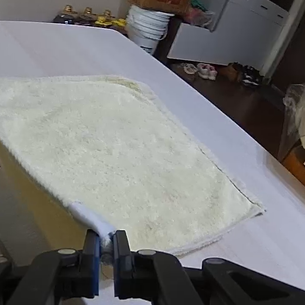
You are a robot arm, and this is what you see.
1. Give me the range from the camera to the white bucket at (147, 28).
207.0 cm
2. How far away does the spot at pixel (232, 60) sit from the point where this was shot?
292.6 cm
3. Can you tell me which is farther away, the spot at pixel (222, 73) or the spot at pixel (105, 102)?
the spot at pixel (222, 73)
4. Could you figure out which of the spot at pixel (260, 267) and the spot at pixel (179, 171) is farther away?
the spot at pixel (179, 171)
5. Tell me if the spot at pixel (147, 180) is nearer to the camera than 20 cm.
nope
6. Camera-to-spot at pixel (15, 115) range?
31.3 cm
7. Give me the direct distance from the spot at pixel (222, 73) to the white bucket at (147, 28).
105.8 cm
